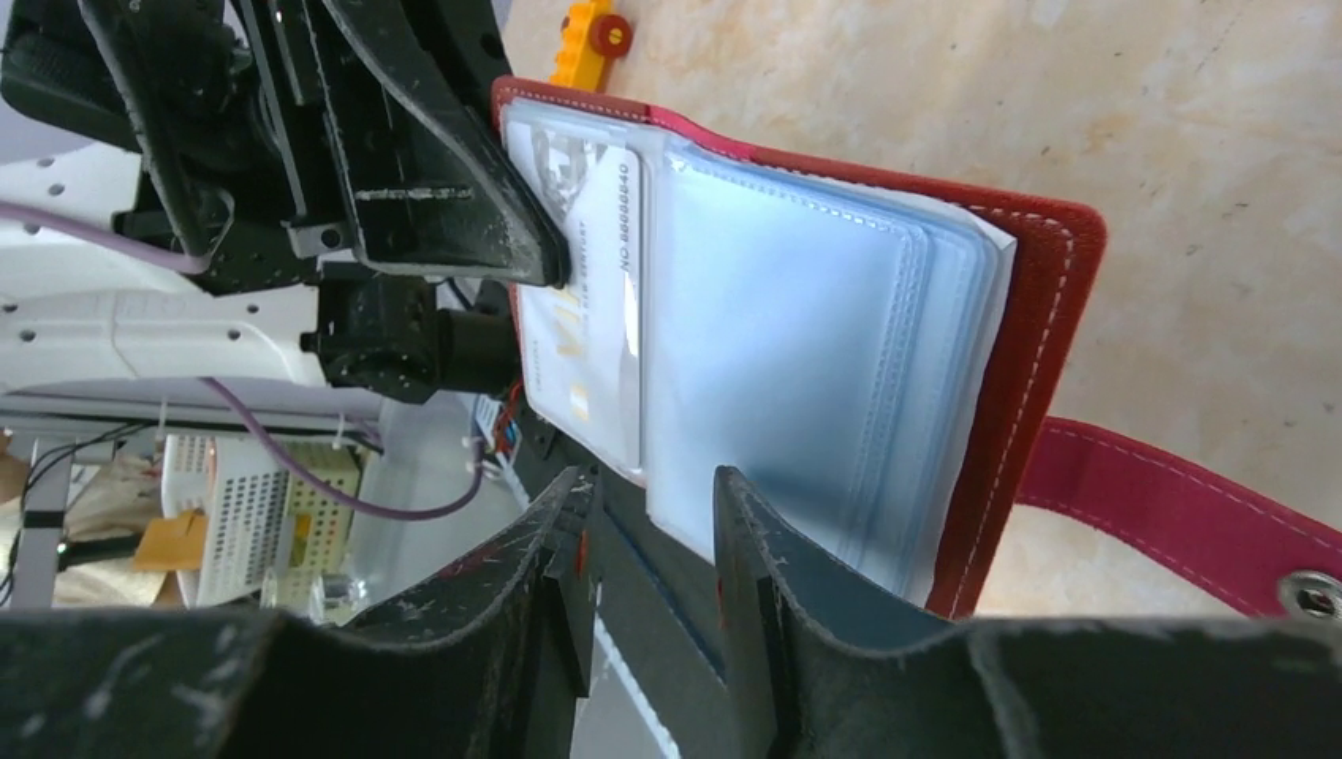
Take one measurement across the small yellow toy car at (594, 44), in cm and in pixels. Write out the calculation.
Physical size ≈ 4.6 cm
Edge pixels: (563, 38), (626, 51)
Apparent size = √((626 − 563)² + (51 − 38)²) = 64 px
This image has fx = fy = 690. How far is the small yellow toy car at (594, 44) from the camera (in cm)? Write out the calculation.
Distance = focal length × physical size / apparent size = 690 × 4.6 / 64 = 49.6 cm
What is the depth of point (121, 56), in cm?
22.0
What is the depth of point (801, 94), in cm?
33.4
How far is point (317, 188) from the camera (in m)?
0.208
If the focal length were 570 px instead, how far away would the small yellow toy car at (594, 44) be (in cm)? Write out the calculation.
Distance = focal length × physical size / apparent size = 570 × 4.6 / 64 = 41.0 cm
